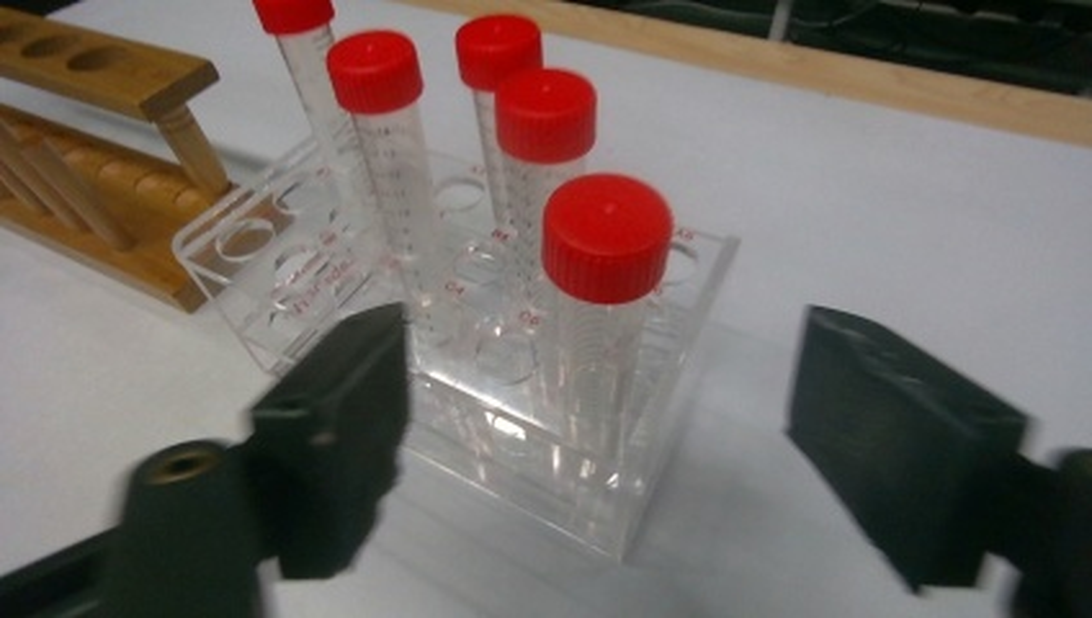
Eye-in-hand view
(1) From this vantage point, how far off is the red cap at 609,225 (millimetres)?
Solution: Around 86 mm.
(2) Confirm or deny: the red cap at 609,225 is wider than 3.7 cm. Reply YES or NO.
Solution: NO.
